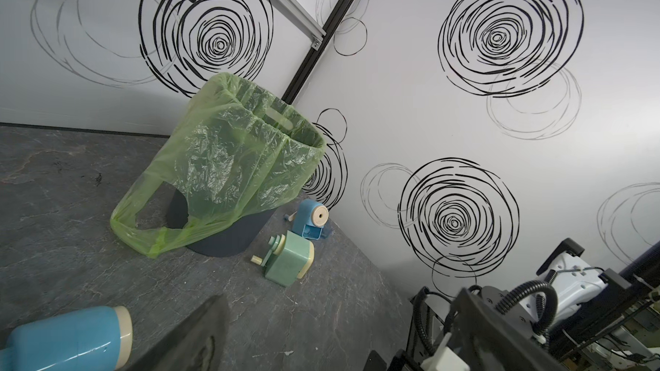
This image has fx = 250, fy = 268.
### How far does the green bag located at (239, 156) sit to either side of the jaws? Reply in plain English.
13.0 centimetres left, approximately.

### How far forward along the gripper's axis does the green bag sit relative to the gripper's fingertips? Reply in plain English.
That'd be 22.4 centimetres.

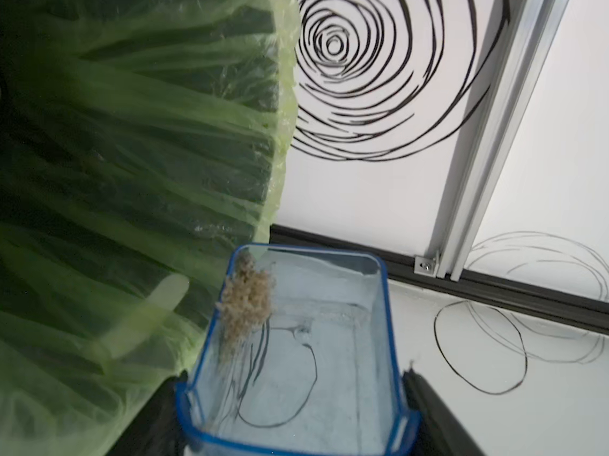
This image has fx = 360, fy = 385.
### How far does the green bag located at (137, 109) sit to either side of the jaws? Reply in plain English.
10.2 centimetres left, approximately.

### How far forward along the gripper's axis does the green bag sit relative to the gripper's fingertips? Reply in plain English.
That'd be 16.5 centimetres.

